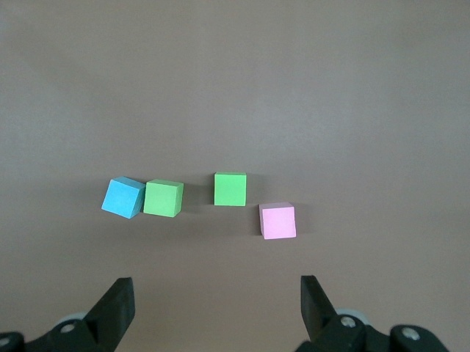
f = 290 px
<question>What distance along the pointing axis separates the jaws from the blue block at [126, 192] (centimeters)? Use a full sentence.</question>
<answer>Only counting the approach direction, the blue block at [126, 192] is forward of the fingertip plane by 37.9 cm.</answer>
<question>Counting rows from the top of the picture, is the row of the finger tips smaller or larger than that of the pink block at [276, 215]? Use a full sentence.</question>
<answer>The row number is larger for the finger tips.</answer>
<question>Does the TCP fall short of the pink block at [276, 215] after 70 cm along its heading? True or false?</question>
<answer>false</answer>
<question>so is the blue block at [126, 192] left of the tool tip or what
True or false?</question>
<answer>true</answer>
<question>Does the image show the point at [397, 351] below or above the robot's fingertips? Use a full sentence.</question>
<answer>The point at [397, 351] appears below the robot's fingertips in the image.</answer>
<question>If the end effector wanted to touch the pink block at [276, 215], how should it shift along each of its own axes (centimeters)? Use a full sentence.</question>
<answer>The hand-frame displacement from the fingertips to the pink block at [276, 215] is 9.1 cm to the right, 5.9 cm down and 37.8 cm forward.</answer>
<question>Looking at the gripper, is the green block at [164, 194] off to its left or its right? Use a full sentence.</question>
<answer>Horizontally, the green block at [164, 194] is offset from the gripper to the left.</answer>
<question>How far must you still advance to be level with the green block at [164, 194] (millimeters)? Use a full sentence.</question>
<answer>Projected onto the approach axis, the distance from the fingertips to the green block at [164, 194] comes to 376 mm.</answer>
